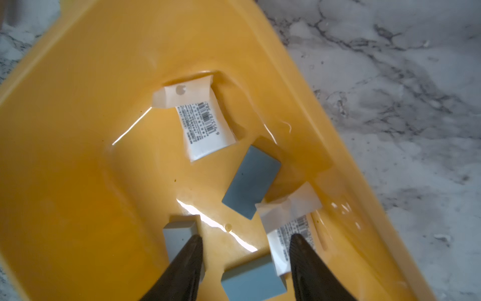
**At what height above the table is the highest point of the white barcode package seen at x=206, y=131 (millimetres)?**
19 mm.

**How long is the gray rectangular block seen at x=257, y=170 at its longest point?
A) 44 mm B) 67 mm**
A)

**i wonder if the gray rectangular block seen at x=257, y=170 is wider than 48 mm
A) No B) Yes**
A)

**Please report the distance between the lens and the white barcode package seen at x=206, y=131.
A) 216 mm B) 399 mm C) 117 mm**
C)

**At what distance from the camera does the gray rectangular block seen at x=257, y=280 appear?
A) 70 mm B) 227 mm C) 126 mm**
C)

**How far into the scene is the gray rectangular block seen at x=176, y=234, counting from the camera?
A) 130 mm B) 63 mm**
A)

